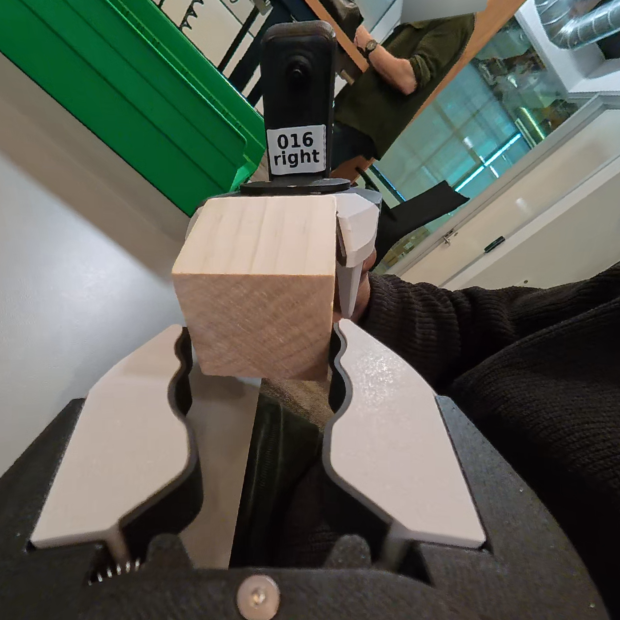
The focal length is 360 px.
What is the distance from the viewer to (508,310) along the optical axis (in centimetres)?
41.9

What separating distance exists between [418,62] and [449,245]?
2240 mm

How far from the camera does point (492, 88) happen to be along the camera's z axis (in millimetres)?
5085

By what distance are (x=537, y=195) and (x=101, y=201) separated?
3809mm

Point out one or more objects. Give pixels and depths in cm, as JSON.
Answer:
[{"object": "green bin", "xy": [96, 48], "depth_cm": 32.7}, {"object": "pale wooden cube", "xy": [254, 306], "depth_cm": 11.5}, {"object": "black knitted sleeve", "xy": [530, 390], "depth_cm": 29.6}]

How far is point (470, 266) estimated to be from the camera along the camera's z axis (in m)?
3.182

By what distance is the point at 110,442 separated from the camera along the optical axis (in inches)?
2.78

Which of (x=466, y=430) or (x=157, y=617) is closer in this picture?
(x=157, y=617)

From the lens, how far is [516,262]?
2969 millimetres

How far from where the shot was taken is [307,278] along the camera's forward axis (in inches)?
4.33

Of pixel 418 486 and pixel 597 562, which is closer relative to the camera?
pixel 418 486

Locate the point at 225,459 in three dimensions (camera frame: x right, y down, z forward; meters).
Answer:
(-0.054, 0.095, 0.209)

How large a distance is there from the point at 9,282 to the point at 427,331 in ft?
1.196

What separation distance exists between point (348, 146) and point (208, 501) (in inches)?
82.56

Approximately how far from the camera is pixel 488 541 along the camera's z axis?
60mm

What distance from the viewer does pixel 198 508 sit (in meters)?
0.070

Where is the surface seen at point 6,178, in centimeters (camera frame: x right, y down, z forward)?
(-20.7, -8.7, 23.1)
